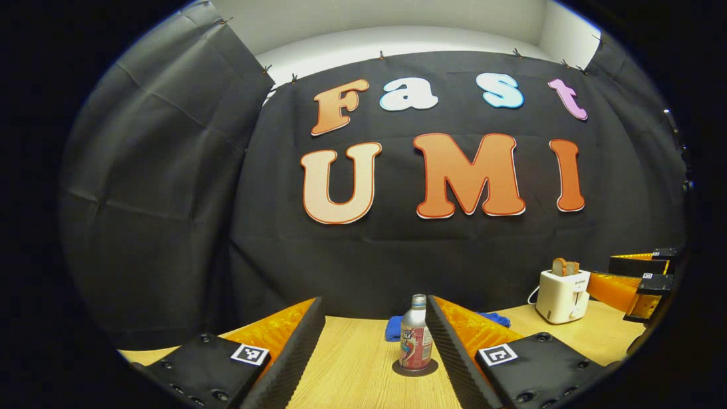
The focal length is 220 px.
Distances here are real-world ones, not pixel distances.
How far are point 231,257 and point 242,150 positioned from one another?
0.586m

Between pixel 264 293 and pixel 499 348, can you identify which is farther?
pixel 264 293

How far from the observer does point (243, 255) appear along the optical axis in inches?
29.09

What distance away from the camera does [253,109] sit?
1033 millimetres

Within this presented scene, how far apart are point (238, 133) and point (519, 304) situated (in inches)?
59.76

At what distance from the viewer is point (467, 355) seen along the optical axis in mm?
62

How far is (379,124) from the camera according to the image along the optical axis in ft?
2.582

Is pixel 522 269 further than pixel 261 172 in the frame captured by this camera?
No

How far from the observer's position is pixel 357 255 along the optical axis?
0.660 m

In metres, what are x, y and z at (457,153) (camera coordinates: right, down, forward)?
(0.315, -0.197, 0.646)

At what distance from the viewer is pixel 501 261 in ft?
1.878

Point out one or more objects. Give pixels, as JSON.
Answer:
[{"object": "water bottle", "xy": [416, 336]}, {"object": "dark coaster", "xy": [428, 371]}, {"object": "bench", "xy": [358, 392]}]

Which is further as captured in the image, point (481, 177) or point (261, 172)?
point (261, 172)

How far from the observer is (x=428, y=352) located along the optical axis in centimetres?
28.7

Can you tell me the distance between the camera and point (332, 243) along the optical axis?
2.259 feet

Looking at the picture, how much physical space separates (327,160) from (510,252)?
0.762 meters

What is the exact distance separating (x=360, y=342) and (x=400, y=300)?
215mm

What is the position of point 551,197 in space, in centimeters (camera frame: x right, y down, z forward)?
(70.1, -3.5, 56.7)
